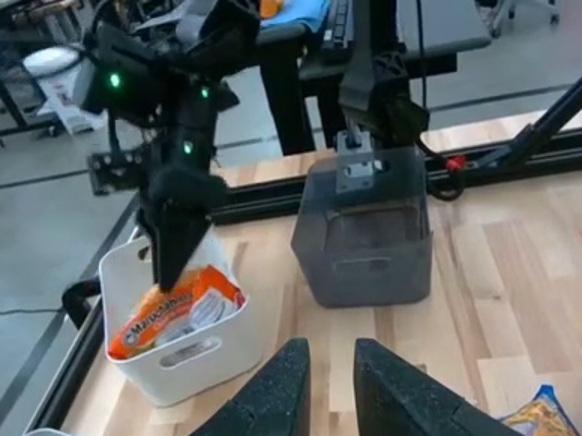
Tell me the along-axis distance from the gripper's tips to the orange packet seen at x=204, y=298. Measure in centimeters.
31.3
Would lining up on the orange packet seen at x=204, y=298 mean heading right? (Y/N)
N
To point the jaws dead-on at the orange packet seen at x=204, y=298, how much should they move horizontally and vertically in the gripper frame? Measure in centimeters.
8.7 to the left and 11.7 down
